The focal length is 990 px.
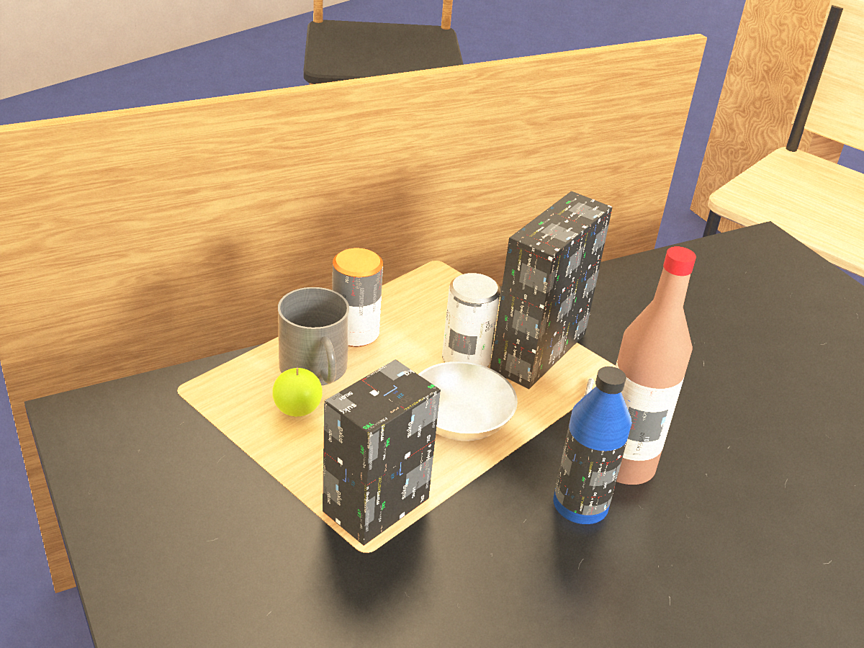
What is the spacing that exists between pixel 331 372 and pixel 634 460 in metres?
0.379

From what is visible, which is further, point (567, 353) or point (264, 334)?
point (264, 334)

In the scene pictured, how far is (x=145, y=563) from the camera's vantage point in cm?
102.6

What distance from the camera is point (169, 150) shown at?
1402 millimetres

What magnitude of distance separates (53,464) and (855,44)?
6.458 feet

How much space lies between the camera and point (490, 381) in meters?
1.257

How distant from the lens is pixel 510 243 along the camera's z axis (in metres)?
1.201

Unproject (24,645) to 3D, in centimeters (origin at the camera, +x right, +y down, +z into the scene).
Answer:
(-70.3, 55.4, 170.0)

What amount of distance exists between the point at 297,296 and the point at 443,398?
23.1 centimetres

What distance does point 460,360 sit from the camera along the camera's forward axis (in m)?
1.297

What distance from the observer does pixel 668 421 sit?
3.703ft

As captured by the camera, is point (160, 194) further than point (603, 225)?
Yes

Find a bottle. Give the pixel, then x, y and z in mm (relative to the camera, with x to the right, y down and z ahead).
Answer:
(593, 450), at (172, 134, 1049)

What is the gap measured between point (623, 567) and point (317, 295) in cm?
51.7

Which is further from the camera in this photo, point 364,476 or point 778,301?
point 778,301

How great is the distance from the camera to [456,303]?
1.251 metres

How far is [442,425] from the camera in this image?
48.09 inches

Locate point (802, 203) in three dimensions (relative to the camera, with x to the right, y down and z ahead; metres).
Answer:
(0.840, -0.274, 2.237)

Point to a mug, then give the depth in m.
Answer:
(314, 343), 1.226 m
